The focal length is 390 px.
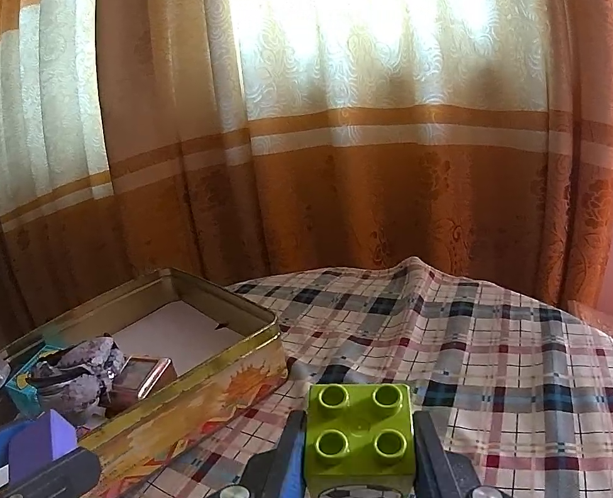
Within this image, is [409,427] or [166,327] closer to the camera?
[409,427]

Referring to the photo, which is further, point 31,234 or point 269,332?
point 31,234

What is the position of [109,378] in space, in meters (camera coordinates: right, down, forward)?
(-0.129, 0.075, 0.215)

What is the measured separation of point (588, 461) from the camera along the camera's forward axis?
0.145 metres

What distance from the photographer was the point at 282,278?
44.7 cm

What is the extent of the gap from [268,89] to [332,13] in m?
0.175

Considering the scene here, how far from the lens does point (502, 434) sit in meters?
0.188

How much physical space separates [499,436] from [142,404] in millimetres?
211

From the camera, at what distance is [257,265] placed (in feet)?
2.530

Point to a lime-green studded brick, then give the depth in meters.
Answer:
(360,441), 0.092 meters

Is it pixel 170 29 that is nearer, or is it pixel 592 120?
pixel 592 120

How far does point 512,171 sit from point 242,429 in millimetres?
546

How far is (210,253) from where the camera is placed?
32.41 inches

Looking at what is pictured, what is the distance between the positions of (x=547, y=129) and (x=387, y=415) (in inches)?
21.99

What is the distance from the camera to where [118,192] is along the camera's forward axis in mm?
724

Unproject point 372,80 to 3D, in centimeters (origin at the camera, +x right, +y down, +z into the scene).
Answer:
(10.2, -29.1, 61.0)

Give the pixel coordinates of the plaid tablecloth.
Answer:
(510,392)

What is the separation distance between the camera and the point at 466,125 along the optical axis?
1.900 ft

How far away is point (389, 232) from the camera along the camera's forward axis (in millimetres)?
671

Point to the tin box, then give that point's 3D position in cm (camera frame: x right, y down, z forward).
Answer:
(232, 373), at (-5.0, 8.0, 24.1)
